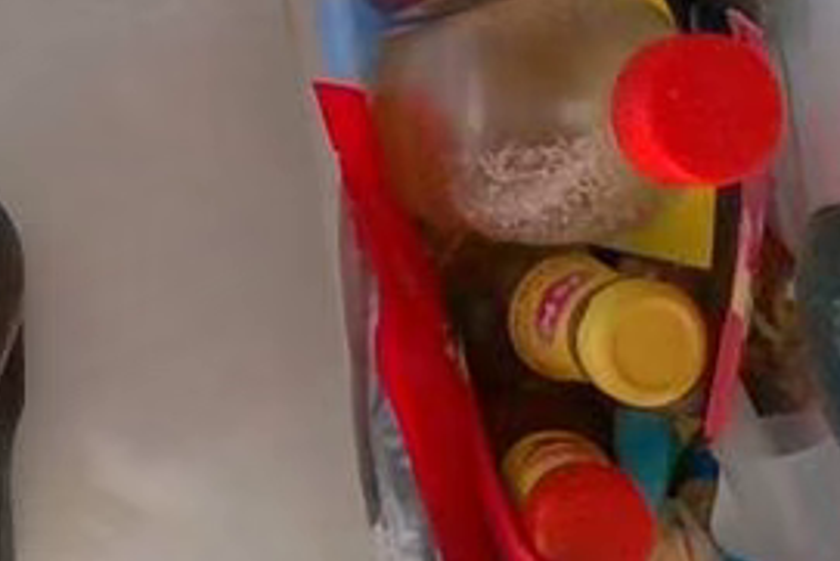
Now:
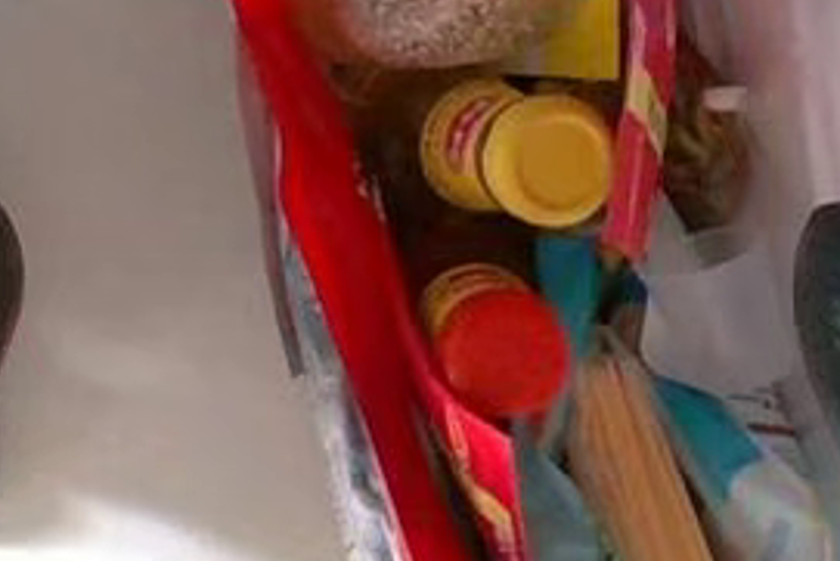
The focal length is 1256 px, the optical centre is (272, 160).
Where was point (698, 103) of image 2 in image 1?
[778, 292]
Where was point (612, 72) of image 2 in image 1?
[703, 261]
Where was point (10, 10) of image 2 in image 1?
[85, 125]
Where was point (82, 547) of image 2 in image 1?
out of view
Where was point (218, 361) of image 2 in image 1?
[247, 487]
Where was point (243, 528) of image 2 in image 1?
out of view
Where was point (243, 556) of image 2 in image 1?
out of view
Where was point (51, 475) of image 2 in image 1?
out of view
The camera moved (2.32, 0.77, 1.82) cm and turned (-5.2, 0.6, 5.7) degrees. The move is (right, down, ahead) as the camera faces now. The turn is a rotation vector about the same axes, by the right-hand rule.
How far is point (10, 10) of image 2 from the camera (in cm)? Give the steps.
Match in image 1: (85, 125)
Lens distortion: small
Corrected for the turn = (85, 125) rotated by (5.2, -0.6, -5.7) degrees = (62, 30)
Parallax in x = 62 - 10 = 52 px
Pixels from centre = 62 - 272 = -210 px
Depth = (focal length · move right - pixels from centre · move ahead) / parallax = (1256 · 2.32 - (-210) · 1.82) / 52 = (2913.92 - (-382.2)) / 52 = 3296.12 / 52 = 63.4 cm
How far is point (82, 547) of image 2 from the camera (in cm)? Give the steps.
Match in image 1: out of view, so can't triangulate
Estimated depth ≈ 68.1 cm
